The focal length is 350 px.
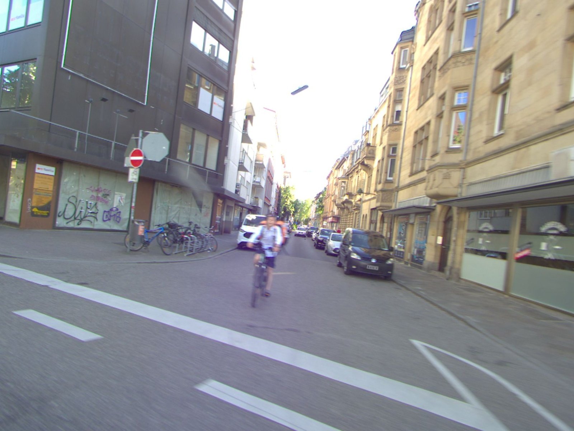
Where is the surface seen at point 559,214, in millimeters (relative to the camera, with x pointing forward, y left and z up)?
(10773, -7976, 3)

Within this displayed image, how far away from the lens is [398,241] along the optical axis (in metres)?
23.4

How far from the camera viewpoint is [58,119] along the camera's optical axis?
44.0ft

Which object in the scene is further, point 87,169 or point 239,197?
point 239,197

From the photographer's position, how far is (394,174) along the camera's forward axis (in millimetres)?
25145

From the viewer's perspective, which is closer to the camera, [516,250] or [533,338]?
[533,338]

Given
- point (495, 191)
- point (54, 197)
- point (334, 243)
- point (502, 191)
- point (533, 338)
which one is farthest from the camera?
point (334, 243)

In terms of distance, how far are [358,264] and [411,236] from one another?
9329 millimetres

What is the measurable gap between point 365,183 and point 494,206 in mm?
24450

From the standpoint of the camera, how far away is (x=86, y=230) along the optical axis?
14.9m

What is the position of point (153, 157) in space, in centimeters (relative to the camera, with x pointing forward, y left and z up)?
(1134, 433, 181)

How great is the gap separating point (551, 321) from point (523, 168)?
4.50 metres

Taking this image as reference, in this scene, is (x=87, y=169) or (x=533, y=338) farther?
(x=87, y=169)

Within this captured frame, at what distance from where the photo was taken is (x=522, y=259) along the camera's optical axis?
1081cm

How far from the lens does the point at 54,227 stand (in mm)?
13680

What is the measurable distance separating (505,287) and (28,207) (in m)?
16.5

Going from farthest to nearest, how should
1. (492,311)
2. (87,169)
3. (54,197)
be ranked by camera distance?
(87,169)
(54,197)
(492,311)

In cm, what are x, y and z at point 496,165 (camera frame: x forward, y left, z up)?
(1232, -704, 161)

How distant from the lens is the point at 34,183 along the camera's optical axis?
42.3 ft

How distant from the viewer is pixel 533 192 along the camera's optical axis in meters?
8.85

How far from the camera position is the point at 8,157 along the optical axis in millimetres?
14542

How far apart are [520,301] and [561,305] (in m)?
1.54

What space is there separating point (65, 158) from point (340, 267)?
1200cm
